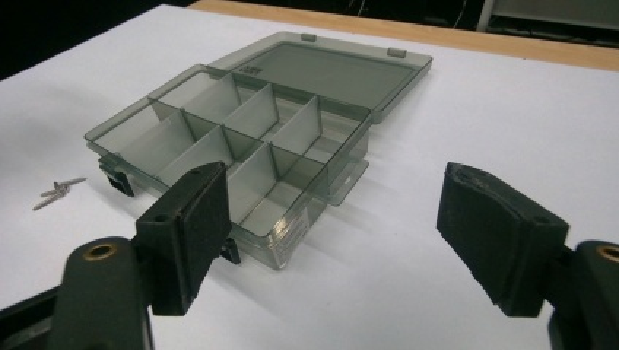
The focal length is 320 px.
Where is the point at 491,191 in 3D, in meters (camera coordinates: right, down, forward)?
(0.047, 0.004, 0.081)

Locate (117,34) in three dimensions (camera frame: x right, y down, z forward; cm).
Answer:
(-30.4, -22.7, 50.1)

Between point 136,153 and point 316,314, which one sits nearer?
point 316,314

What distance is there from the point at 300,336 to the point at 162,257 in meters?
0.128

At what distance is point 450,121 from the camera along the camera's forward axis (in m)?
0.281

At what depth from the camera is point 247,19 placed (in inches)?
19.52

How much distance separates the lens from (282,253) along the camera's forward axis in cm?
19.3

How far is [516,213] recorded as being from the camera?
7.2 centimetres

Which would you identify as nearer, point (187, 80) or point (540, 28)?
point (187, 80)

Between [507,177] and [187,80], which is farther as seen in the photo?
[187,80]

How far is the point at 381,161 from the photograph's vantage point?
257mm

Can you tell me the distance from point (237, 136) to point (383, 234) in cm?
12.7

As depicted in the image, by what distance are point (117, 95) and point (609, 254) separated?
0.439 meters

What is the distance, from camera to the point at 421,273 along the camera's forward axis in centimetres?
19.1

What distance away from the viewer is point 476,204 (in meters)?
0.084

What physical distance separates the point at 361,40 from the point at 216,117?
0.714 feet

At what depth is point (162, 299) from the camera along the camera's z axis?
0.239ft

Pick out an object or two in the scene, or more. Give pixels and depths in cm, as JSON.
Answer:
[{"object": "box", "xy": [241, 139], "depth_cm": 23.8}]
